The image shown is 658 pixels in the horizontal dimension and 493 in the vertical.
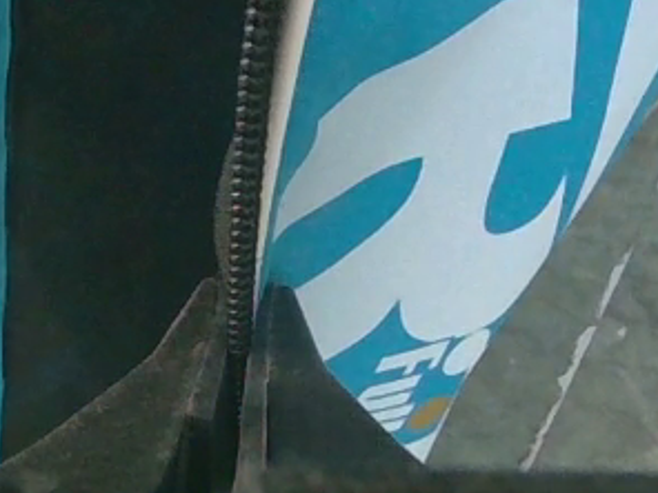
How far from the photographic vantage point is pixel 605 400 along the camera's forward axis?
0.285m

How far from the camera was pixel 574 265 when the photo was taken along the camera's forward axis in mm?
288

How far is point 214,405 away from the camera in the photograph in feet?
0.317

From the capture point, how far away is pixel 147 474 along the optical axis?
7.5 cm

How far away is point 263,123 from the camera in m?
0.104

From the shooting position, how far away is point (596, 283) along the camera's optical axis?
0.932 feet

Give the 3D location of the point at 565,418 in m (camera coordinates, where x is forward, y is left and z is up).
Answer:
(0.295, -0.070, -0.051)

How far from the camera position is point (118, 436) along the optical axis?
0.280 ft

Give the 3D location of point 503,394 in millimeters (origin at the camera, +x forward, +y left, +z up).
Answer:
(310, -54, -46)

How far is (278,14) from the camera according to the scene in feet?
0.321

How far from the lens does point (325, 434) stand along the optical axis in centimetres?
8.7

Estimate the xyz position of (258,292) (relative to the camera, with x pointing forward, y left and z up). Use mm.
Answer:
(129, 10, -6)
